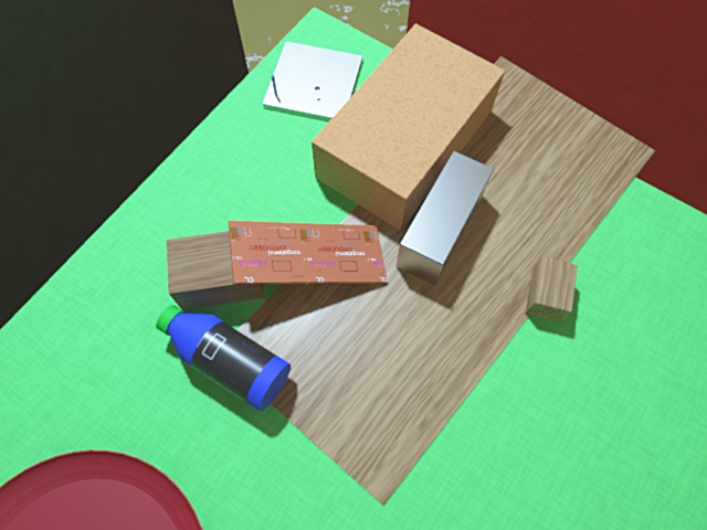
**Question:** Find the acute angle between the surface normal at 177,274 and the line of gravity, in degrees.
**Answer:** 0 deg.

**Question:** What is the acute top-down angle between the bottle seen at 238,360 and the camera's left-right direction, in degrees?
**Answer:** 32 deg.

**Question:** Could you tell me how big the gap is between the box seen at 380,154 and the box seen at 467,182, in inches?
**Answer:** 0.2 in.

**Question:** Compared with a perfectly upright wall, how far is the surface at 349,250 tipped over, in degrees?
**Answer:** 69 deg.

